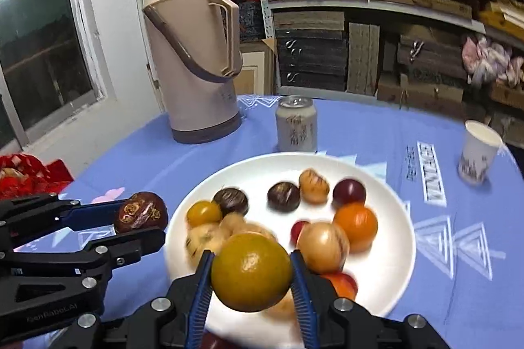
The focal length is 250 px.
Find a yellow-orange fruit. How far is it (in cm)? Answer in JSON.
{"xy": [252, 272], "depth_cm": 10.0}
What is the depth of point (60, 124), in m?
1.03
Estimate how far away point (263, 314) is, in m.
0.20
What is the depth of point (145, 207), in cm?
16.0
